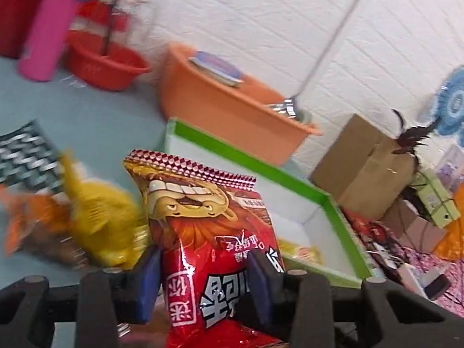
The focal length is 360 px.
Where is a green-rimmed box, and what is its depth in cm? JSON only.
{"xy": [321, 222], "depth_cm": 52.8}
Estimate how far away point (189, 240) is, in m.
0.140
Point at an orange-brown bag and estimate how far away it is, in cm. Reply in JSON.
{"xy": [36, 227], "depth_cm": 24.3}
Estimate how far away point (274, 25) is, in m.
0.794
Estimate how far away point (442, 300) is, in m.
0.844
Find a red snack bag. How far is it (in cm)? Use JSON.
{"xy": [210, 251], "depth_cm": 14.0}
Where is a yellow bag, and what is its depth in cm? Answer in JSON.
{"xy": [99, 217], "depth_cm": 24.0}
